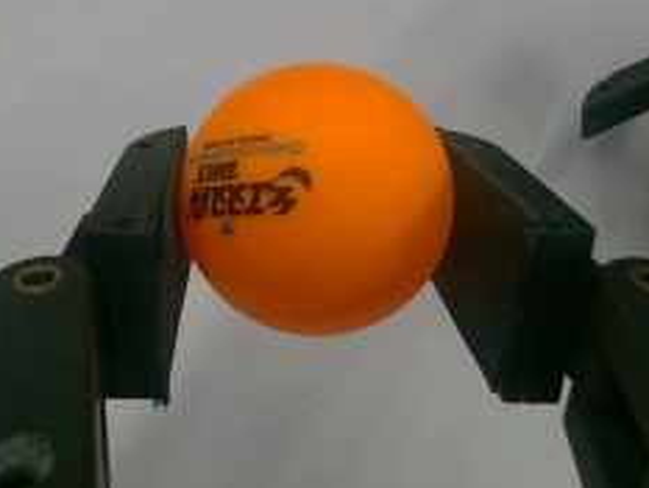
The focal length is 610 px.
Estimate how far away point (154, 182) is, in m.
0.086
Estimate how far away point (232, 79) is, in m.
0.224
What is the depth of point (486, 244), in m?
0.082
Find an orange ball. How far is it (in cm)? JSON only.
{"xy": [316, 185], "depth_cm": 7.8}
